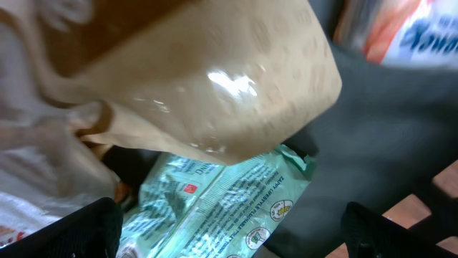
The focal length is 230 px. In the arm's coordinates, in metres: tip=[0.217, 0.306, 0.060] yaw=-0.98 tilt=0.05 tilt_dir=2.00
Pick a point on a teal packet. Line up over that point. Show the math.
Teal packet: at (184, 193)
Going straight down, the gripper lands at: (232, 159)
Error right in the picture ~ -0.024 m
Error up in the picture ~ -0.008 m
Picture right, in the arm's axes = (cos(yaw), sin(yaw)) = (cos(-0.98), sin(-0.98)) = (0.557, -0.830)
Picture up, in the arm's axes = (-sin(yaw), cos(yaw)) = (0.830, 0.557)
Move = error right * picture right + error up * picture up = -0.024 * (0.557, -0.830) + (-0.008) * (0.830, 0.557) = (-0.020, 0.015) m
New position = tip + move = (0.217, 0.306) + (-0.020, 0.015) = (0.197, 0.321) m
Length of the move = sqrt((-0.020)**2 + 0.015**2) = 0.025 m
Lined up before the move (within 0.02 m)? 0.025 >= 0.02, so no
